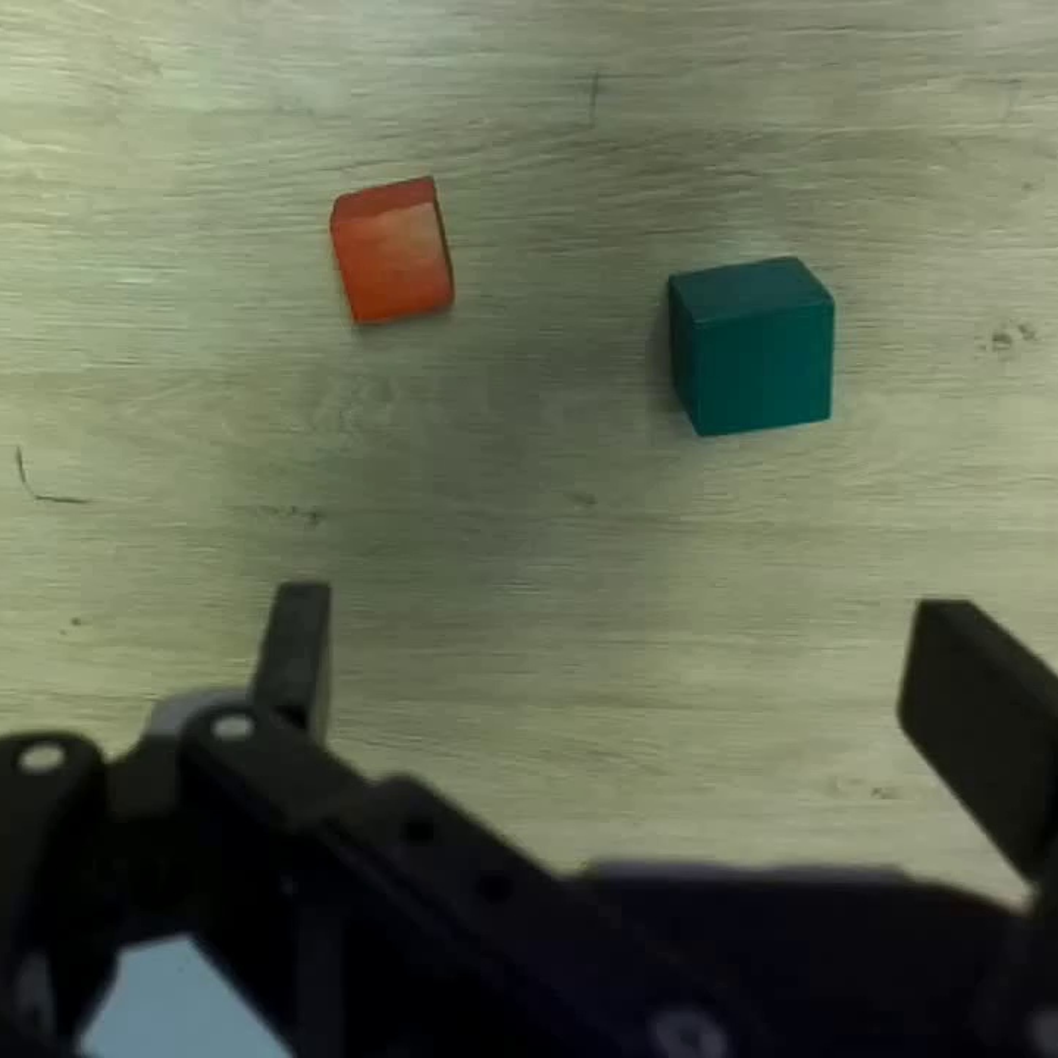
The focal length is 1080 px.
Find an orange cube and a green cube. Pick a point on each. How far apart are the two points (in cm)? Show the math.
Orange cube: at (394, 254), depth ≈ 40.3 cm
Green cube: at (754, 351), depth ≈ 38.9 cm
Gap across the image ≈ 13.6 cm
Depth gap = 40.3 − 38.9 = 1.4 cm
Straight-line distance = √(gap across the image² + depth gap²) = √(13.6² + 1.4²) = 13.7 cm
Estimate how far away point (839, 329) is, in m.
0.44
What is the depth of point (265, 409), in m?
0.46
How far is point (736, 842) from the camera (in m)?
0.60
